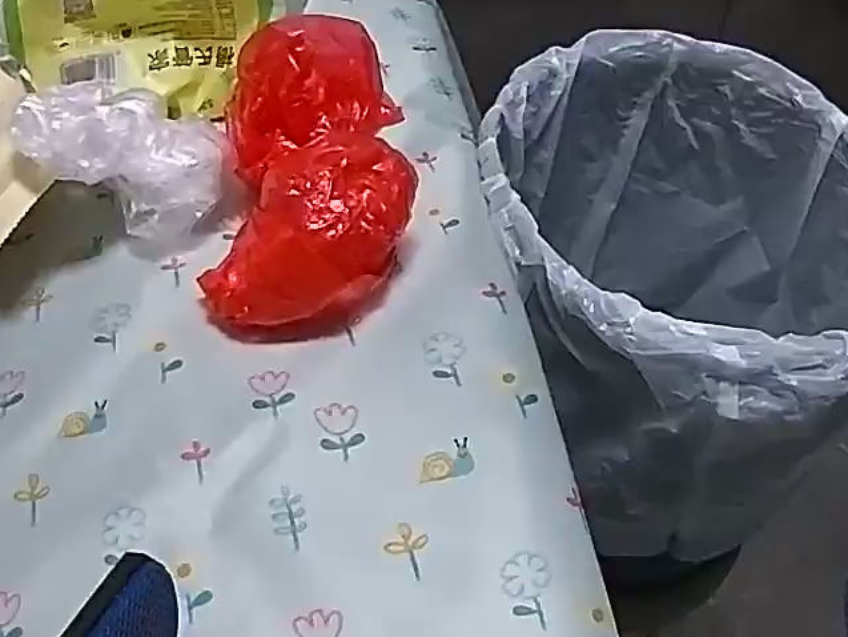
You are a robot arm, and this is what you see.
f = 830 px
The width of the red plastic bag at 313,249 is six centimetres.
